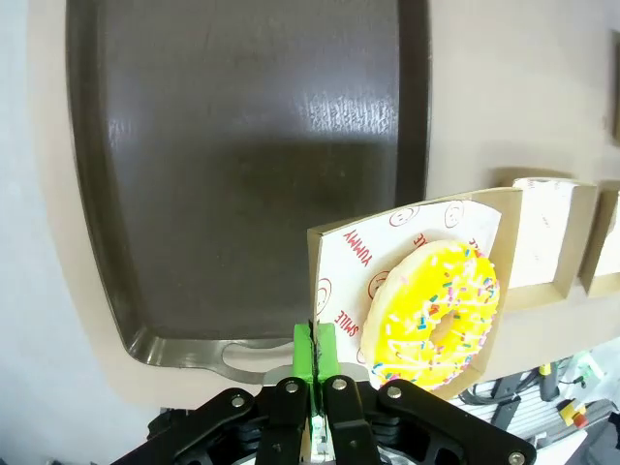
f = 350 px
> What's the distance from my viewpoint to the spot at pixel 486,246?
About 18.4 cm.
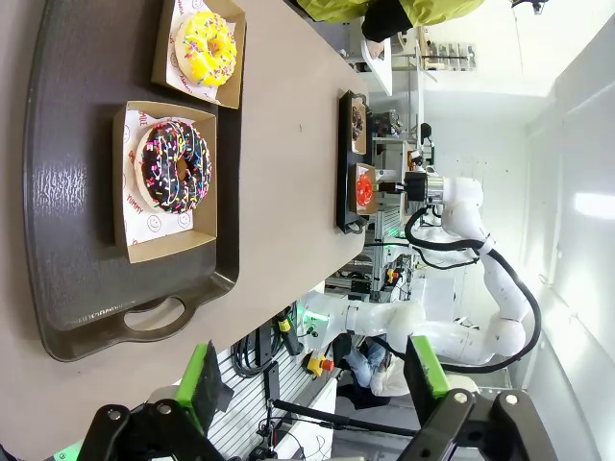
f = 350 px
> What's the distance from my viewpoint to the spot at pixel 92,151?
About 26.7 cm.
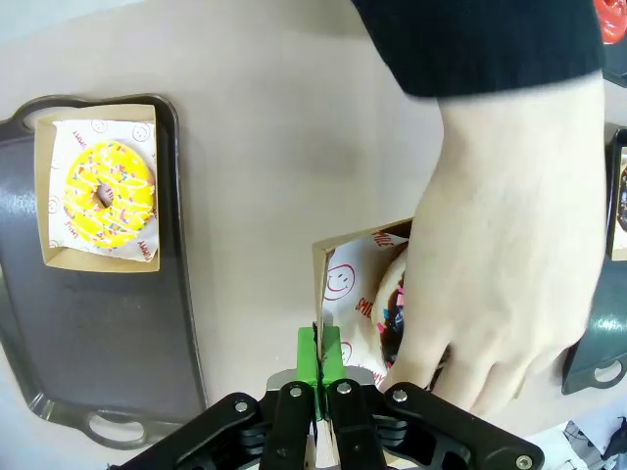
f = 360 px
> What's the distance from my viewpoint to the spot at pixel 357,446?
About 7.5 cm.
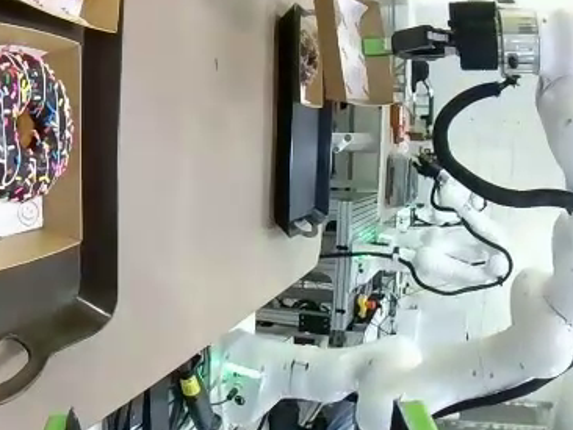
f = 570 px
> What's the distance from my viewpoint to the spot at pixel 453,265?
About 276.8 cm.
